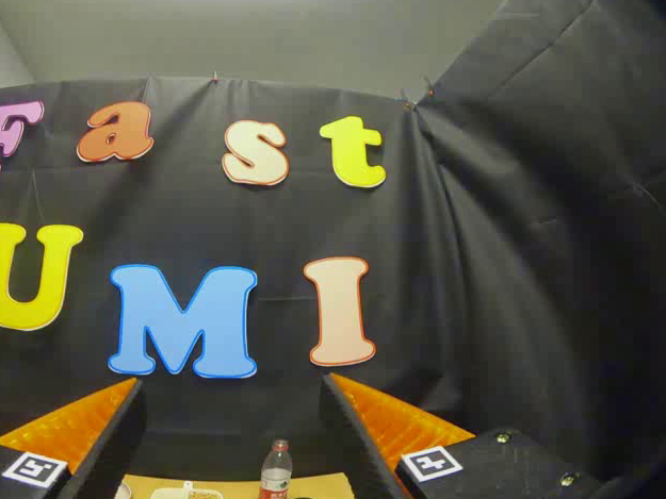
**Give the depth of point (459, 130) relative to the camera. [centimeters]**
Point (459, 130) sits about 90 cm away.

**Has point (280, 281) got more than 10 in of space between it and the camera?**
Yes

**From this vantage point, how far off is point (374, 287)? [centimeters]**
89 cm.

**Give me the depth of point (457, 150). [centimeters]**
About 89 cm.

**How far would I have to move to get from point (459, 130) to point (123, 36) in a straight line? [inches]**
Around 76 in, point to point.

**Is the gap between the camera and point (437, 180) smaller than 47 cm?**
No

